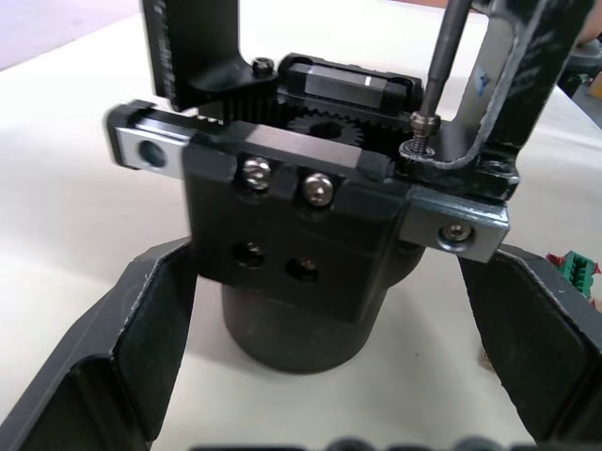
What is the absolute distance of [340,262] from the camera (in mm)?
64

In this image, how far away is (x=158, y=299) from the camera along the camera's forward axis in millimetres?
71

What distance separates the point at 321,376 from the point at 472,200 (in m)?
0.065

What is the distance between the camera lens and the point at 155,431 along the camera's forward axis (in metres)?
0.068

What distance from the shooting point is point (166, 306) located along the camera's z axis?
0.243ft

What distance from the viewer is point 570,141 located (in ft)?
0.740

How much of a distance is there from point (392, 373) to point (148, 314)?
70 mm

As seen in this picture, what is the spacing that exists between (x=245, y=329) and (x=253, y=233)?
4.3cm

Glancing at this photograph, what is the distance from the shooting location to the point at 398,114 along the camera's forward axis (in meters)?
0.089

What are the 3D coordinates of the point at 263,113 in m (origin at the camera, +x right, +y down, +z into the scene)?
(-0.009, -0.027, 0.091)

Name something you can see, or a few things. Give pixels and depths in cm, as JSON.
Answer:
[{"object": "screw", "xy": [420, 124], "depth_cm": 6.4}]

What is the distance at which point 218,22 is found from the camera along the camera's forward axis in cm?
7.7

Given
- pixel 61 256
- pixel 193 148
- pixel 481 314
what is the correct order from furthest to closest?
pixel 61 256, pixel 481 314, pixel 193 148

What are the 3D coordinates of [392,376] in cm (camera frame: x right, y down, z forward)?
(2.6, 4.3, 10.3)

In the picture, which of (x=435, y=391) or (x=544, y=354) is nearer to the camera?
(x=544, y=354)

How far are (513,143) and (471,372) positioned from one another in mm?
70

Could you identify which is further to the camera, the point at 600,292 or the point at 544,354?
the point at 600,292

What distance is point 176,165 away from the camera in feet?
0.246
